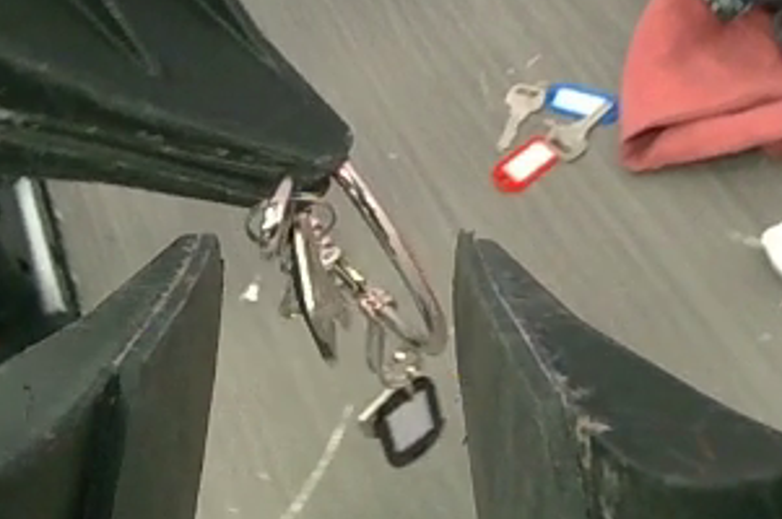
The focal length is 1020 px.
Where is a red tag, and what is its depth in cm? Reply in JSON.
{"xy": [523, 164], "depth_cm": 63.6}
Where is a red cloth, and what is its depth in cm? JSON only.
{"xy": [713, 86], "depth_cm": 61.7}
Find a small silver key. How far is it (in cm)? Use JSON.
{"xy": [523, 99], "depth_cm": 66.8}
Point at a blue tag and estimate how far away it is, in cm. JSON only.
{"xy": [575, 99], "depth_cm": 65.8}
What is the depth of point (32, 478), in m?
0.063
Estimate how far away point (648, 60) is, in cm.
65.1
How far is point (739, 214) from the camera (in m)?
0.593
